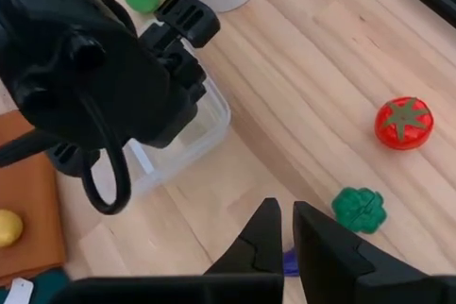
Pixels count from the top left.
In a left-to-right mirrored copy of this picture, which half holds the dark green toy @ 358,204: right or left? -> left
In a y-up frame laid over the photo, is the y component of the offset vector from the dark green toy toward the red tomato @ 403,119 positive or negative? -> positive
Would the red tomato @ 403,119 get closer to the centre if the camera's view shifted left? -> no
